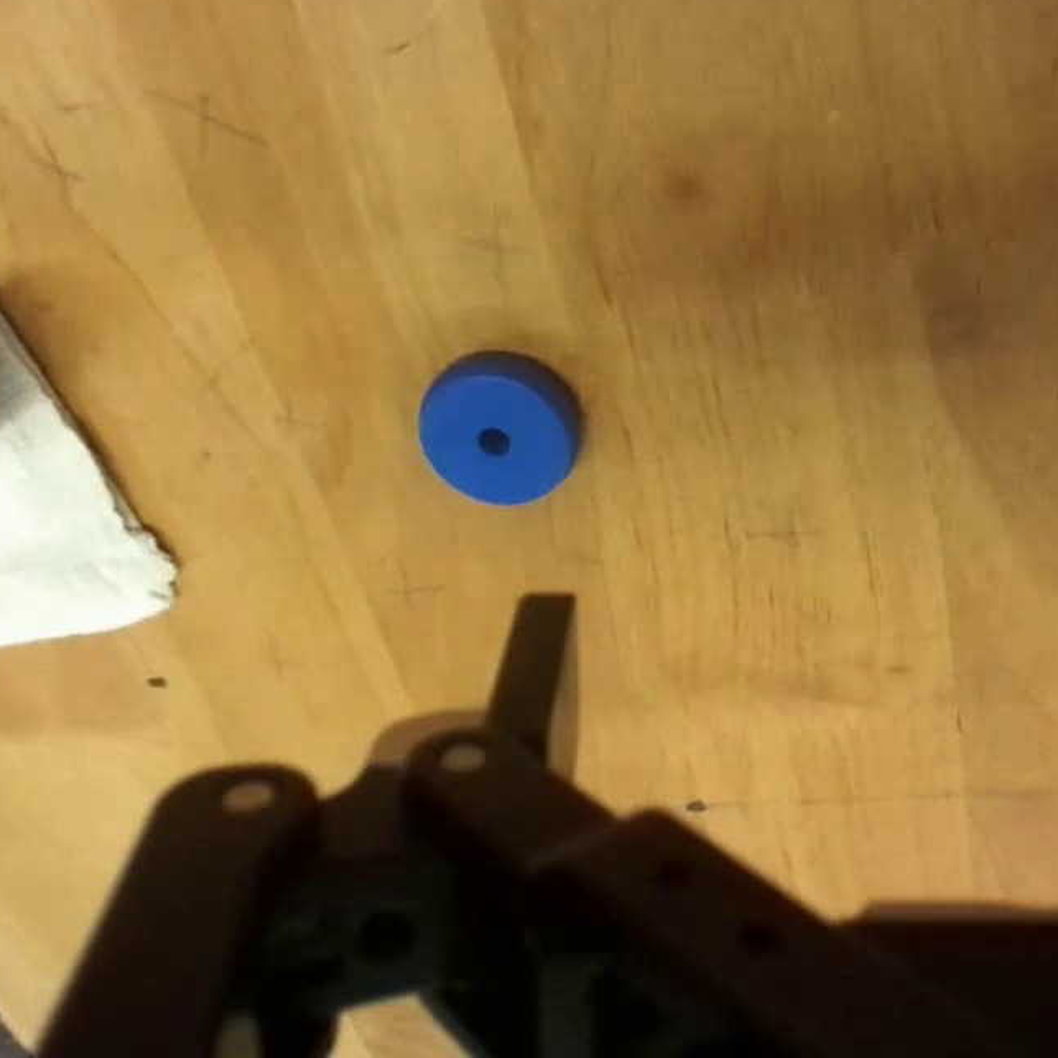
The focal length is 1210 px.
the blue disc at column 497, row 405 width across: 0.037 m
the white cloth at column 0, row 558 → the blue disc at column 497, row 405 length: 0.151 m
larger camera distance the white cloth at column 0, row 558 or the blue disc at column 497, row 405: the white cloth
